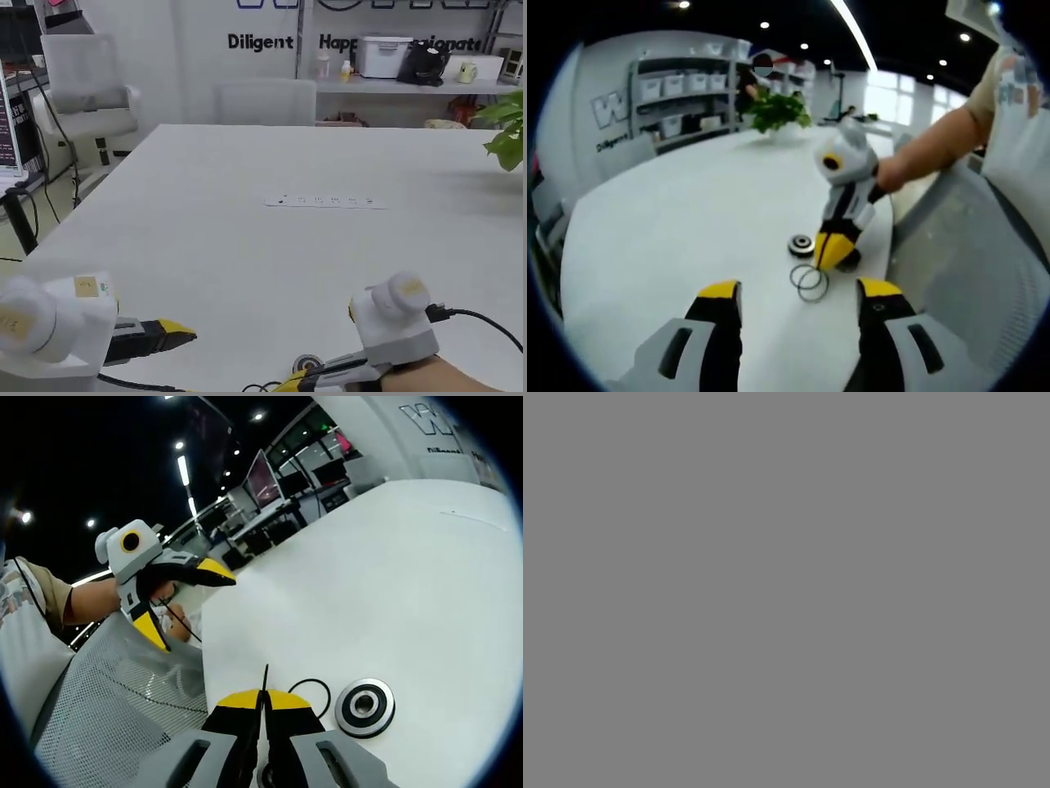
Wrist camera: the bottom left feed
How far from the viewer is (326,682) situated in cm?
13.4

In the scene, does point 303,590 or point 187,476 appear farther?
point 187,476

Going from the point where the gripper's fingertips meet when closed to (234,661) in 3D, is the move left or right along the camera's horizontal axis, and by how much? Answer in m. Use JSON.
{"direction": "left", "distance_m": 0.044}

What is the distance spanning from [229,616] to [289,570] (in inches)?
6.08

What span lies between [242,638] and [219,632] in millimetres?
75

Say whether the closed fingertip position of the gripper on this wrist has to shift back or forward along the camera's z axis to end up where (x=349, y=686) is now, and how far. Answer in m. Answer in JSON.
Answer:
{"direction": "back", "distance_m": 0.023}

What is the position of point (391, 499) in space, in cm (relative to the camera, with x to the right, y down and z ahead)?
(41.3, -33.5, 37.2)

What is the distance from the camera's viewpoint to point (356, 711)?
8.4 centimetres

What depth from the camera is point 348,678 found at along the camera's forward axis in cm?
12.5

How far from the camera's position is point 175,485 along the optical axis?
2.47 meters

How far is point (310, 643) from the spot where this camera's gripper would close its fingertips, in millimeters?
74

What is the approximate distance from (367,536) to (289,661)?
0.28 metres

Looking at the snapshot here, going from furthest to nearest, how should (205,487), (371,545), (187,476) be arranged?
1. (205,487)
2. (187,476)
3. (371,545)

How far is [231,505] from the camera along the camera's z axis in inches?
149.24

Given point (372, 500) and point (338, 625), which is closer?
point (338, 625)

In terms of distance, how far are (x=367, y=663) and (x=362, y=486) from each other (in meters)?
1.95

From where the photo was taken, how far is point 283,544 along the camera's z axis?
0.53 metres

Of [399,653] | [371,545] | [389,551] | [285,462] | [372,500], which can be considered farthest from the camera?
[285,462]

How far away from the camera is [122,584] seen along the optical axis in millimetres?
167

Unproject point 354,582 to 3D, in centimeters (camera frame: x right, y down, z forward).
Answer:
(12.4, -2.8, 21.3)

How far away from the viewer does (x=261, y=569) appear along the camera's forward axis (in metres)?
0.45

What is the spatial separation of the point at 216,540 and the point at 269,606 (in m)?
3.43

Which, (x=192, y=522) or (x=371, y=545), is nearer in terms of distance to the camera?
(x=371, y=545)

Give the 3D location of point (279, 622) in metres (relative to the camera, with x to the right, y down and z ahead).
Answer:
(0.021, 0.029, 0.240)

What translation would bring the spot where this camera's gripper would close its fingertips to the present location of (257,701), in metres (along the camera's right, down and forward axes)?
(-0.007, -0.009, -0.044)

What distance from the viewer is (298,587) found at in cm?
28.4

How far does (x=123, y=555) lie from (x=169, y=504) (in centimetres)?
398.0
